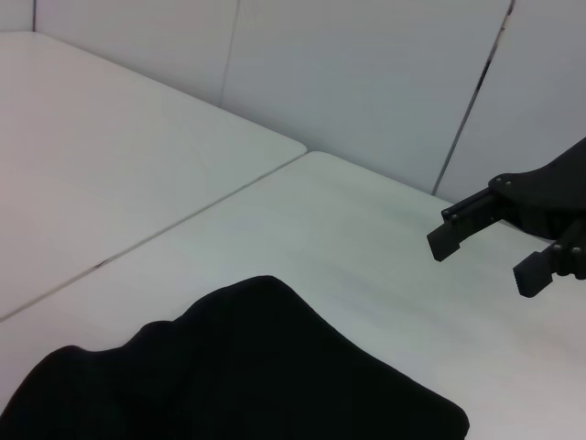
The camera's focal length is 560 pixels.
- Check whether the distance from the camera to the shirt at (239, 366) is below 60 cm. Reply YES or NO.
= YES
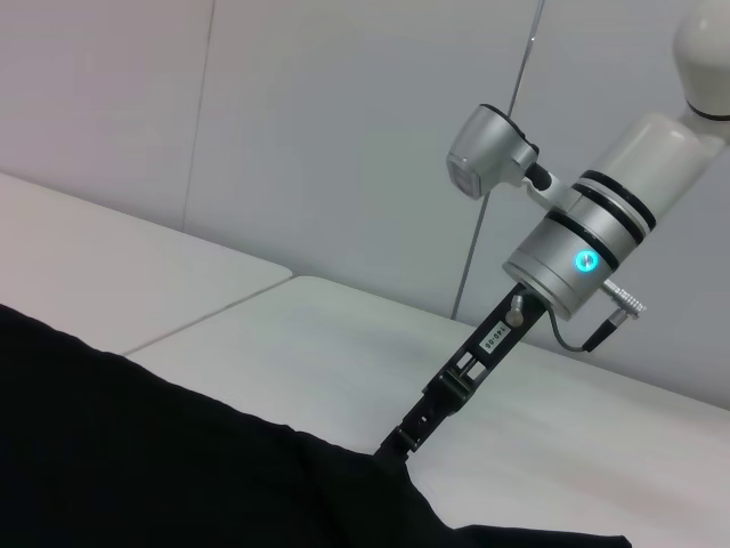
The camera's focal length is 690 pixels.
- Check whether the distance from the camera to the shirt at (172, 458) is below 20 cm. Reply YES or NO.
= NO
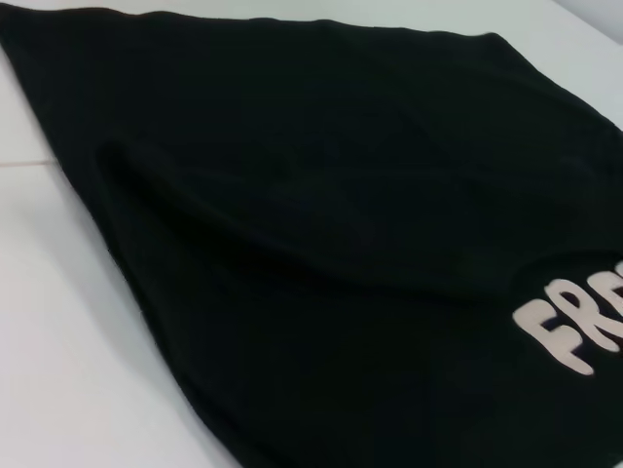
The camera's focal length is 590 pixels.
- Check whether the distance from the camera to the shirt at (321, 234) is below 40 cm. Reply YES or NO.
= YES
